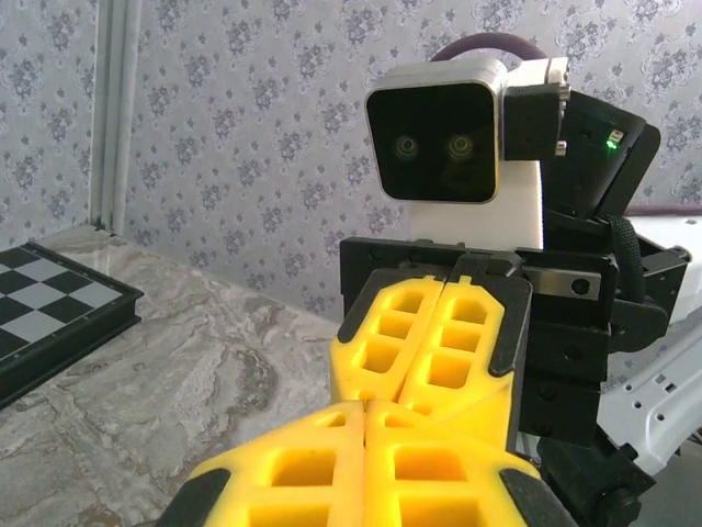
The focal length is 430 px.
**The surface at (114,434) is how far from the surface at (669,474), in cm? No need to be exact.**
71 centimetres

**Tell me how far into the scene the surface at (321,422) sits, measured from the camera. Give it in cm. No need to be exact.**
8 centimetres

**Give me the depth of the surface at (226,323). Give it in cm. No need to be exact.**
61 centimetres

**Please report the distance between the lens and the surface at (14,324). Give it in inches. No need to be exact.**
17 inches

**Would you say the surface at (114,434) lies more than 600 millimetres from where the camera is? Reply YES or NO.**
NO

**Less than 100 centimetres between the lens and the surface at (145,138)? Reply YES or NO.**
YES

